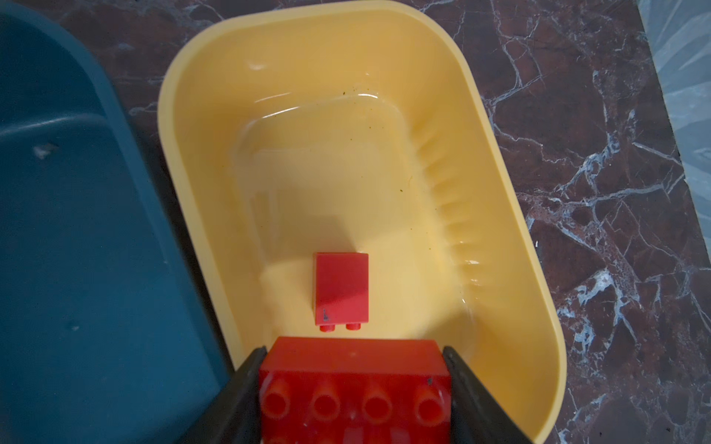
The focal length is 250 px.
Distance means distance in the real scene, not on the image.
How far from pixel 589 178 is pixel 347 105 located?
10.24 inches

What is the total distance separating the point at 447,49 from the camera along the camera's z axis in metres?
0.14

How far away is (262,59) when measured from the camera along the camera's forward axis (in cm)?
13.4

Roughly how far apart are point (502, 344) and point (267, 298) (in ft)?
0.54

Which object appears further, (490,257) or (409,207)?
(409,207)

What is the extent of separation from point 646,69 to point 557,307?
0.30 metres

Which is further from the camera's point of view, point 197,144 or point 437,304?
point 437,304

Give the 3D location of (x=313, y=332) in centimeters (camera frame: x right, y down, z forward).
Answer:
(-2.7, 7.1, 16.9)

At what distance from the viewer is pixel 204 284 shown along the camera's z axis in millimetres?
105

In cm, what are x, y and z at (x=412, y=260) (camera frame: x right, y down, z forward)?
(4.5, 2.9, 19.4)

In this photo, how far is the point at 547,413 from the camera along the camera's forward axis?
0.452 ft

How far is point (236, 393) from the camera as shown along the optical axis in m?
0.07

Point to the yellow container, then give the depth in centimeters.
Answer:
[500, 184], 14.6 centimeters

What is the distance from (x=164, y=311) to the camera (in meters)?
0.15

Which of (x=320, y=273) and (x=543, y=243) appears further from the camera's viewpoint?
(x=543, y=243)

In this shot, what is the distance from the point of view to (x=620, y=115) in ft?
0.91

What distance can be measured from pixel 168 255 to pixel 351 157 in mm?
129

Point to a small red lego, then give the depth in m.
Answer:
(341,288), 0.146 m

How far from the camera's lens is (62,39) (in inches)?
3.85
